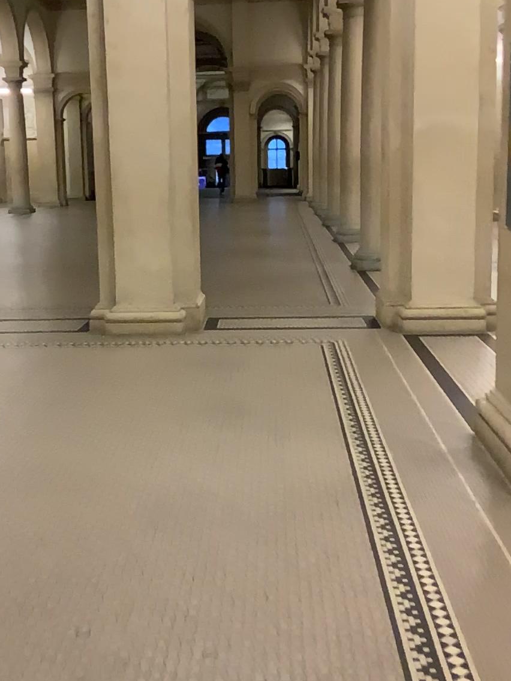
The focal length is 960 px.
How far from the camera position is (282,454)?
4.96m

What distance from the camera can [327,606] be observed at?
3385 mm

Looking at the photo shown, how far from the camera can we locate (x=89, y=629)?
10.5ft

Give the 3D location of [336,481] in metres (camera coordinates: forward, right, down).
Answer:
(4.59, 0.38, 0.66)

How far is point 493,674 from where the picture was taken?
2.95 meters

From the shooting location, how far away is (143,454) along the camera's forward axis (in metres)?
4.95

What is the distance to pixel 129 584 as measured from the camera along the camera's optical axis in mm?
3551

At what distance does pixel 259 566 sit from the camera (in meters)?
3.71

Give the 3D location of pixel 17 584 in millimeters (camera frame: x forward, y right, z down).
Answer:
(3530, -882, 903)

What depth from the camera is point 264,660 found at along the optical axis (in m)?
3.03

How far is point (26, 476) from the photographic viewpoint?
461 centimetres
